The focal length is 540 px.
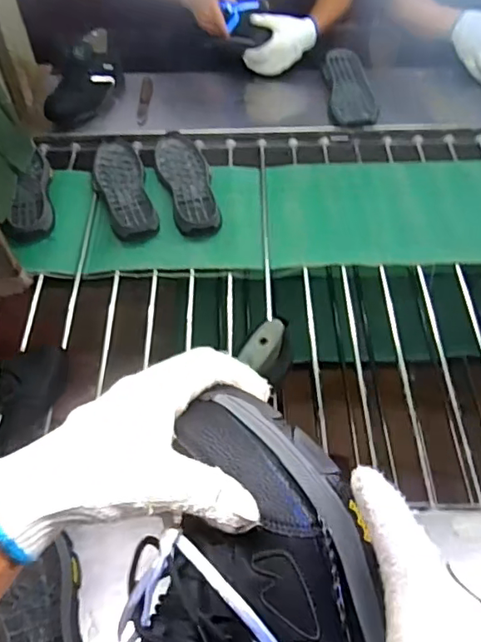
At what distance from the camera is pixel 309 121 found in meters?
1.331

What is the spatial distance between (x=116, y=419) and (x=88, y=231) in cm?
79.4

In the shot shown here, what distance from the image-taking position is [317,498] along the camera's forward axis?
1.052 ft

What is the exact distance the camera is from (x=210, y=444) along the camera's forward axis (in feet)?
1.062

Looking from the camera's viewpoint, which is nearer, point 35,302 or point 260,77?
point 35,302

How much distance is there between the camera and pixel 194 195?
1081 millimetres

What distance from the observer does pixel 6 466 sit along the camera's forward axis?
1.017ft

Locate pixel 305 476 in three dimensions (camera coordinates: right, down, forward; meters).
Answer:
(0.038, 0.091, 0.323)

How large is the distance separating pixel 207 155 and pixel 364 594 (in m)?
1.029

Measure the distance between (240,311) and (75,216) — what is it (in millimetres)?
399

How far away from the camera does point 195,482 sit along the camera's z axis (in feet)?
0.995

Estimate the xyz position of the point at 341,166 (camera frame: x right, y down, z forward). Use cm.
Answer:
(21.2, -32.6, 113.7)

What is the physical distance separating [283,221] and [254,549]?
0.818 m

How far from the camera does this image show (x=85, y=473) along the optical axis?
0.313m

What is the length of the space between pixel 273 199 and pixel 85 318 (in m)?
0.439

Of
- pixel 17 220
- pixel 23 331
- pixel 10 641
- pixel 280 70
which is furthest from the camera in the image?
pixel 280 70

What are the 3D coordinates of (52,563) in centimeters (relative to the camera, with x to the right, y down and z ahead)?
(-23.1, 29.6, 67.4)

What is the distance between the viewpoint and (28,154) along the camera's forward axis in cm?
112.5

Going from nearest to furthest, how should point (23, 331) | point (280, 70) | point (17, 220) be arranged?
point (23, 331) < point (17, 220) < point (280, 70)

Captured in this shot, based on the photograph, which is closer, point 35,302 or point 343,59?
point 35,302

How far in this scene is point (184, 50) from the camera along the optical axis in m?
1.301

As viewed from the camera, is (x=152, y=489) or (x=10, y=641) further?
(x=10, y=641)

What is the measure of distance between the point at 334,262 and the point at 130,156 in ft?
1.665
